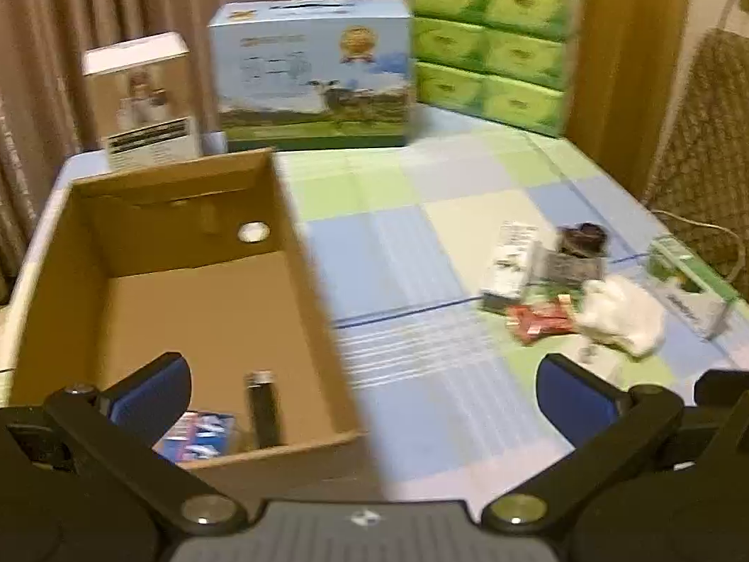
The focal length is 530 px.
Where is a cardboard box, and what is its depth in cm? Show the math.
Pixel: (306, 74)
Edge pixels: (215, 76), (408, 70)
Span in the image = √((408 − 215)² + (76 − 70)²) = 193 px
Actual span ≈ 27.2 cm
Depth = focal length × actual span / span in the image = 530 × 27.2 / 193 = 74.7 cm
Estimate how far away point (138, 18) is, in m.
1.372
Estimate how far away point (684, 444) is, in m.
0.076
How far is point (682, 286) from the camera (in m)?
0.480
